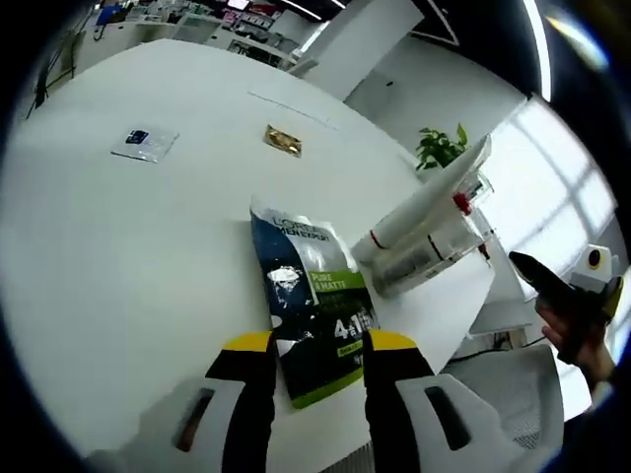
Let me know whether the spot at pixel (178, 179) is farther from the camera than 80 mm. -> Yes
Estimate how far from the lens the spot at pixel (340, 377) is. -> That's 13.1 cm.
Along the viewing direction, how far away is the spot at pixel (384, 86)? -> Its depth is about 271.5 cm.
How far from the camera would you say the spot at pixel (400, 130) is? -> Maybe 257.5 cm.
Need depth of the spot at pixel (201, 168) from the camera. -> Approximately 17.5 cm.
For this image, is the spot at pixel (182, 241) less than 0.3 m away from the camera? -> Yes
